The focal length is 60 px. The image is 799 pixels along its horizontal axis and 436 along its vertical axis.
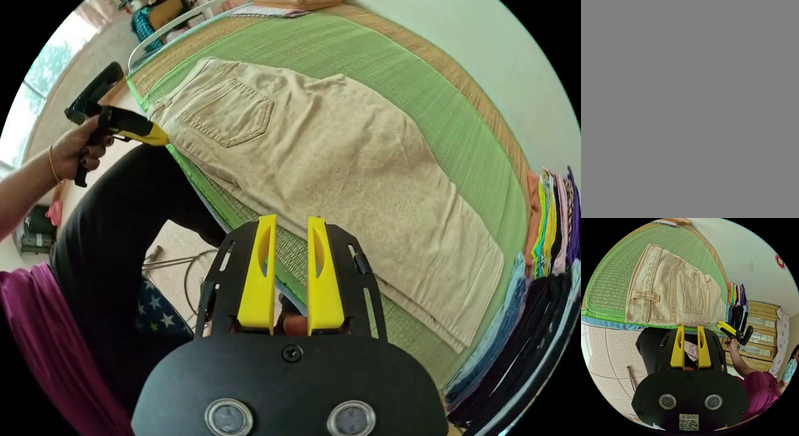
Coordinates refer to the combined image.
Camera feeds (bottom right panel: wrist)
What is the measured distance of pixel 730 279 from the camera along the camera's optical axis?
118.5 centimetres

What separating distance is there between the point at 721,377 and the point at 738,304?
1641 mm

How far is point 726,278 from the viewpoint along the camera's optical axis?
43.51 inches

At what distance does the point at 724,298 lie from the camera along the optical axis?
1.048 meters

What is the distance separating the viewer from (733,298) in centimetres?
120.2

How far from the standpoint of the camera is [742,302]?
3.602 feet

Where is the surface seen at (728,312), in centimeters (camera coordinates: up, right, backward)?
(36.3, 80.4, -122.3)

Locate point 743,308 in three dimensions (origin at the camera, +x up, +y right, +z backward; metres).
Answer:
(0.400, 1.025, -0.984)

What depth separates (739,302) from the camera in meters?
1.135

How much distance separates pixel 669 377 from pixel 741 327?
1.379 metres

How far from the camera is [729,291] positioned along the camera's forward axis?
125.7 cm

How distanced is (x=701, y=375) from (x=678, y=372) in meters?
0.021

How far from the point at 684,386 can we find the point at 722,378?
0.034 m

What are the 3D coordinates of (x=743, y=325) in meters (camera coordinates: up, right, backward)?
(0.075, 1.014, -1.005)

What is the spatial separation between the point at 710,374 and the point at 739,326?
1.351m

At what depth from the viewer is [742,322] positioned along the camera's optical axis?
1.012 metres

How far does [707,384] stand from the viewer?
41 mm

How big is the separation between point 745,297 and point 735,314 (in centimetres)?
56.9
